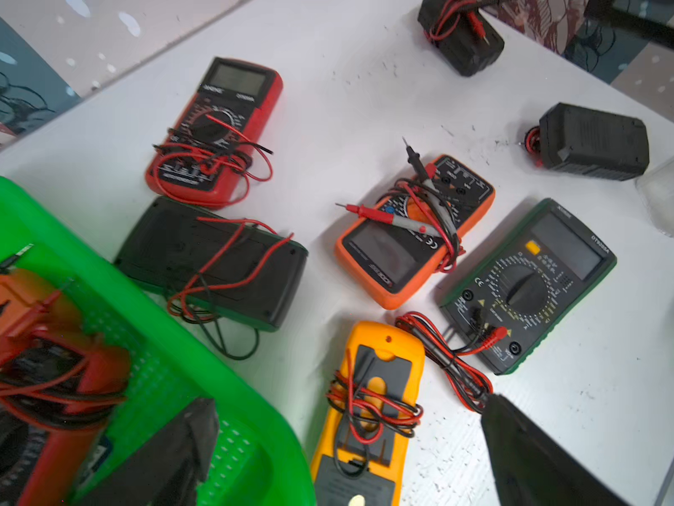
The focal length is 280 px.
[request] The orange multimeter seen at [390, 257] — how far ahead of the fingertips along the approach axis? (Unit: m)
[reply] about 0.160 m
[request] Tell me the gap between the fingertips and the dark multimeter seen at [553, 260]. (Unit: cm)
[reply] about 26.6 cm
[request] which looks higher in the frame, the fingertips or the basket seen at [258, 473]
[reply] the fingertips
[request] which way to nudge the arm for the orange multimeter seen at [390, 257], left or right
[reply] right
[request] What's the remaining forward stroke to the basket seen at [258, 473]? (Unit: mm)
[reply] about 65 mm
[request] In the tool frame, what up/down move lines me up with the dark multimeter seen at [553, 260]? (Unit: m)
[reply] down by 0.046 m
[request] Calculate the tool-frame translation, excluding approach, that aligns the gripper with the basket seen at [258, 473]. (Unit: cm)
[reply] left by 7.4 cm, then down by 16.8 cm
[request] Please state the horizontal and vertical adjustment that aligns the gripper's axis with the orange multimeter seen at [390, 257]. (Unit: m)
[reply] right by 0.036 m, then down by 0.034 m
